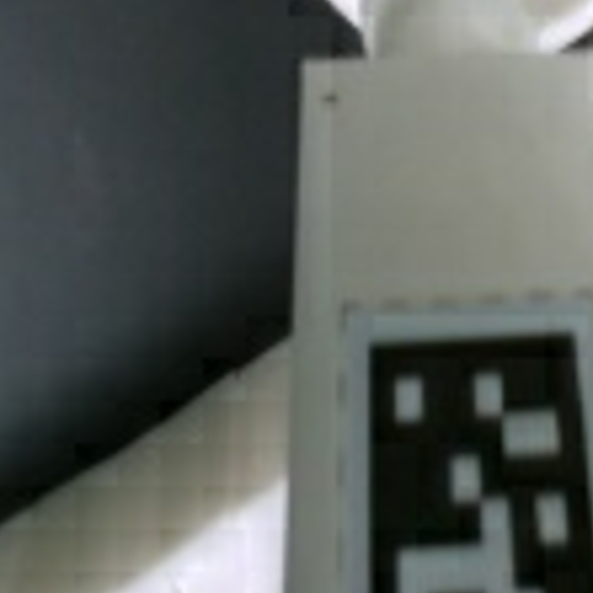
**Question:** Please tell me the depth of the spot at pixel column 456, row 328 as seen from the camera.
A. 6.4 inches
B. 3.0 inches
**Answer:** B

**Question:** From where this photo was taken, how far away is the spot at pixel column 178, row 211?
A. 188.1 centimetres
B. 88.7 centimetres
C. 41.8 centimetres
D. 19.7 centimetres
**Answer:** D

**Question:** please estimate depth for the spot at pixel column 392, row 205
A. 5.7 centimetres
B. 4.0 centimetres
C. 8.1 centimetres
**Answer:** C

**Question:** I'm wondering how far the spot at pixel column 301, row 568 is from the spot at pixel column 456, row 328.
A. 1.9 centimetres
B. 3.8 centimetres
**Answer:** A

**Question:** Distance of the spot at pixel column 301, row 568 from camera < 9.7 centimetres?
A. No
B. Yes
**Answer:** B

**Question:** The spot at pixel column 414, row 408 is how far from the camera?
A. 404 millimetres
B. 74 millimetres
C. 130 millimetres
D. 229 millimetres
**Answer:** B

